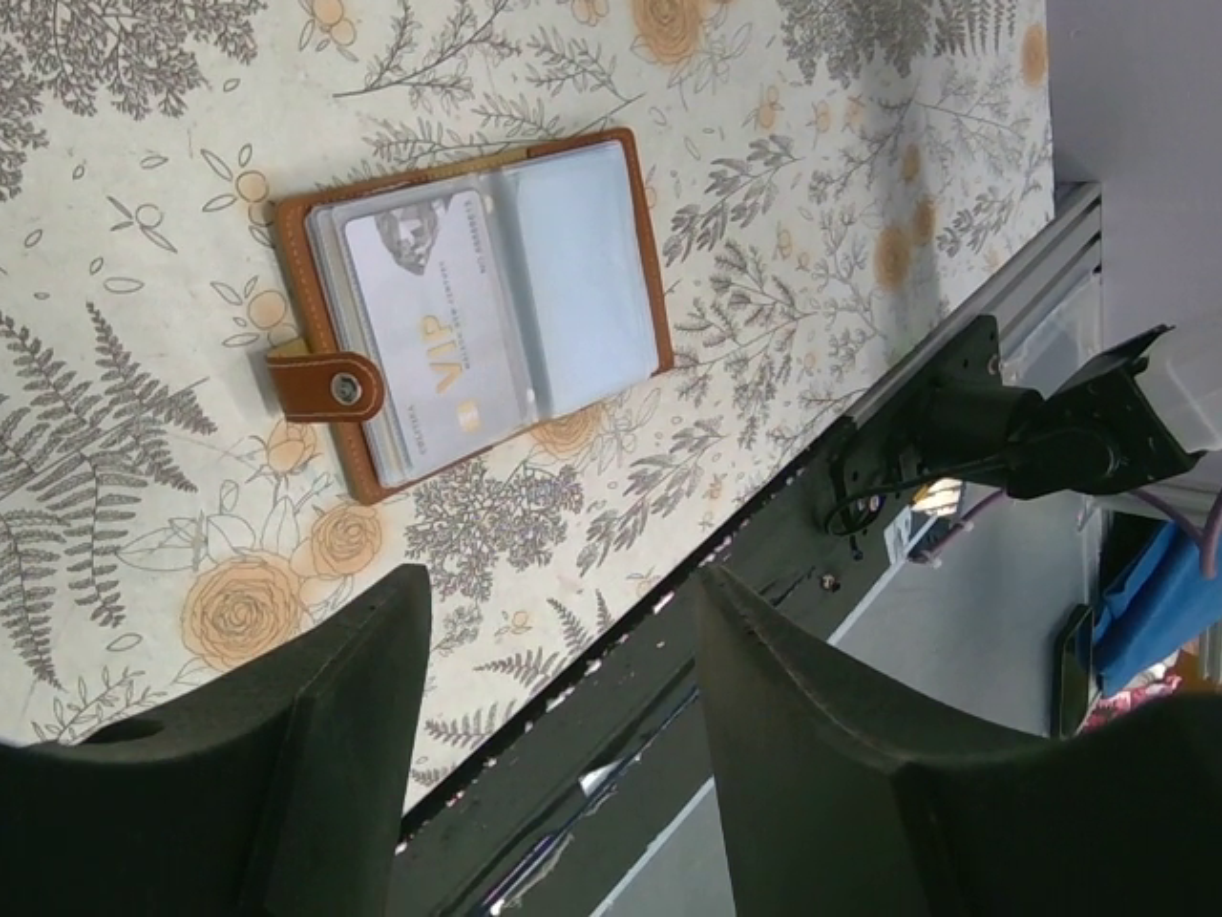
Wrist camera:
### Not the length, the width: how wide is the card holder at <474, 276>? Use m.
0.099m

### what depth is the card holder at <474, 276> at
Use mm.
289mm

